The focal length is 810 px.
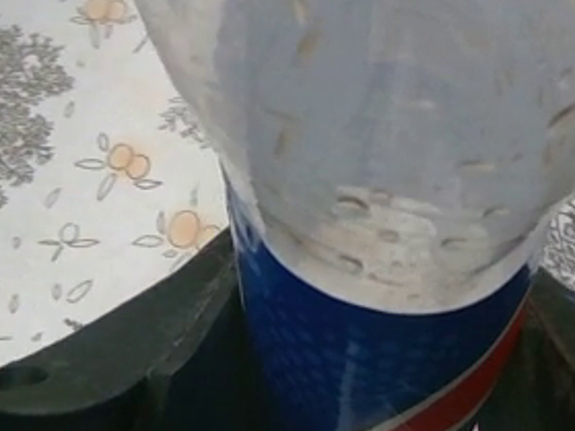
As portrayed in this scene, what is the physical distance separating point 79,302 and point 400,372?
0.719 ft

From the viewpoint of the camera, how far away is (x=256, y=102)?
5.7 centimetres

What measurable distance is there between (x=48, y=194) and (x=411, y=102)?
10.31 inches

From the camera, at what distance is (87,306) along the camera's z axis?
287mm

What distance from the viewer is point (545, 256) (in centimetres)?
25.4

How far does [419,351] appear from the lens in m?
0.081

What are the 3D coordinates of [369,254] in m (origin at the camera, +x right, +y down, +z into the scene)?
(0.007, 0.003, 0.066)

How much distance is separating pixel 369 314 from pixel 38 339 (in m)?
0.235

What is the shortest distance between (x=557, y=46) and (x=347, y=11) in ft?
0.045

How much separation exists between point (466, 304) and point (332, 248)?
0.016m

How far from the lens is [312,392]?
3.83 inches

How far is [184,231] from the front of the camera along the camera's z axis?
28.4 cm

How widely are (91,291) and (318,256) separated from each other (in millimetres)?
229

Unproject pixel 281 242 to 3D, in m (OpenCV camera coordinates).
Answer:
(0.000, 0.002, 0.072)

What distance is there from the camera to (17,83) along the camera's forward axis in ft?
1.021

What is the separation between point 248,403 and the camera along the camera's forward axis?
0.119m

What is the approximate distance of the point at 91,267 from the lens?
28.9 centimetres

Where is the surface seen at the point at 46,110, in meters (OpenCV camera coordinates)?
(-0.088, -0.039, 0.306)
